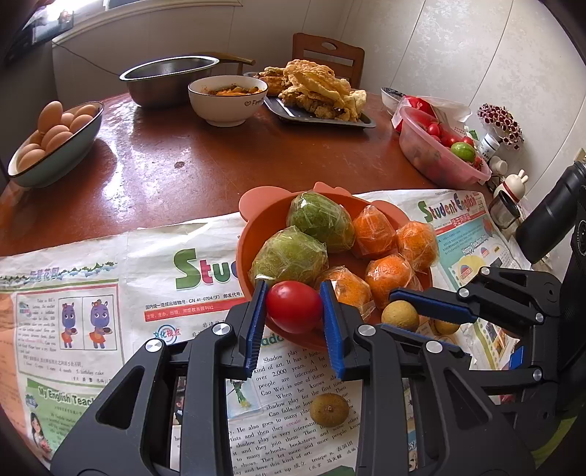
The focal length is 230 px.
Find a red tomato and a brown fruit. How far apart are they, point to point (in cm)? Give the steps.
Red tomato: at (293, 304), depth: about 10.4 cm
Brown fruit: at (328, 409), depth: about 9.9 cm
Offset across the image: about 6.9 cm
Depth offset = 10.4 - 9.9 = 0.5 cm
Distance = sqrt(offset across the image^2 + depth offset^2) = sqrt(6.9^2 + 0.5^2) = 6.9 cm
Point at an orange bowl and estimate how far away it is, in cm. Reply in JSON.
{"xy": [263, 207], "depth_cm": 16.9}
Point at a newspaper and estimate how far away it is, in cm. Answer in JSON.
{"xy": [119, 285], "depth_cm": 12.8}
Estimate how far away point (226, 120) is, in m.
0.266
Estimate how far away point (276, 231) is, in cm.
17.4
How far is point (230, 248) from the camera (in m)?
0.169
